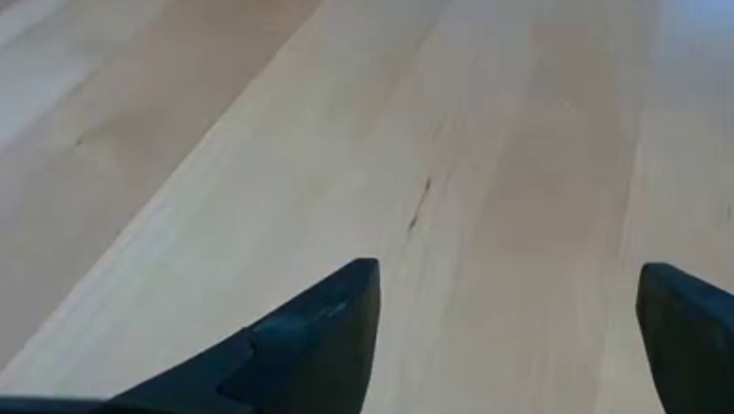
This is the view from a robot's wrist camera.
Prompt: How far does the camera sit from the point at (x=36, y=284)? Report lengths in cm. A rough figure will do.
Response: roughly 17 centimetres

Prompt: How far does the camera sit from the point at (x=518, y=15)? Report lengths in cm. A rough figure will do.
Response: roughly 26 centimetres

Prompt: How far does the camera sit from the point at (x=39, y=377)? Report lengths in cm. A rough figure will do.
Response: roughly 16 centimetres

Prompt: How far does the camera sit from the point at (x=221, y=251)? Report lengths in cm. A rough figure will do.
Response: roughly 18 centimetres

